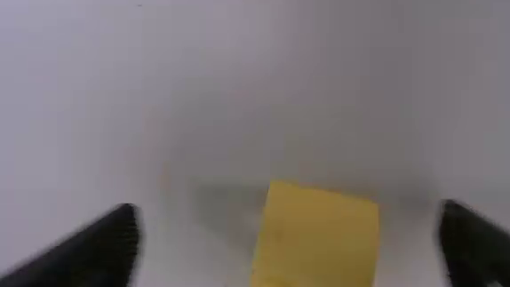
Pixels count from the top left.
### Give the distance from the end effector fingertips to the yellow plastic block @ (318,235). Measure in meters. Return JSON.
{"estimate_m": 0.011}

